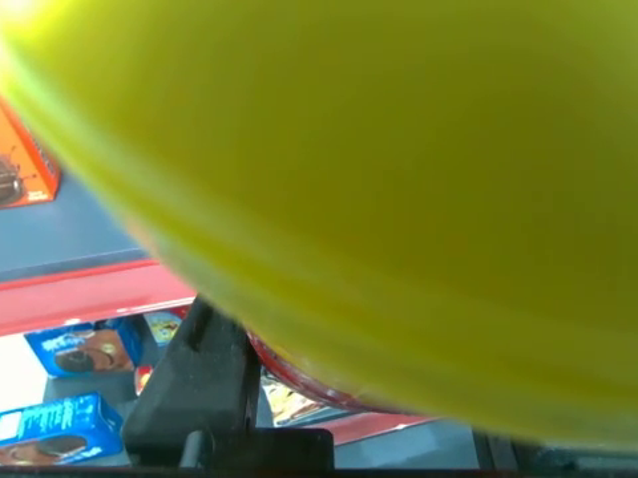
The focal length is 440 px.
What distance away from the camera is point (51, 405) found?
1.804 feet

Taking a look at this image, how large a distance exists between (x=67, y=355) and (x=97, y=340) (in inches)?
2.34

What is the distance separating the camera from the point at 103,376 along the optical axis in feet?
2.151

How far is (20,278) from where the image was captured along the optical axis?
306mm

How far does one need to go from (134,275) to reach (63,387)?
451mm

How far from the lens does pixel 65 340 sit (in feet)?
2.039

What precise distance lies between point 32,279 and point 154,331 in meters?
0.388

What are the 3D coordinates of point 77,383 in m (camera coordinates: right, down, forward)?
(-0.365, 0.218, 0.649)

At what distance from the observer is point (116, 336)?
0.625 m

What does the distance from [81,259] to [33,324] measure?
0.059 meters

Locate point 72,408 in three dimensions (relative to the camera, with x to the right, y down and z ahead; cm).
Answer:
(-31.5, 21.7, 54.8)

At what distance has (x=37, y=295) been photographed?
1.012 feet

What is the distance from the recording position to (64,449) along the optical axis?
21.59 inches

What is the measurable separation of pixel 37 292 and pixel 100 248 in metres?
0.052

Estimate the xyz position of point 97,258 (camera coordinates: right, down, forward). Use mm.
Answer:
(-161, 14, 314)

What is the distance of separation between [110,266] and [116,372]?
16.57 inches

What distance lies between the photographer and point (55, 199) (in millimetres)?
352

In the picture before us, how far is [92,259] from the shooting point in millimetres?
314
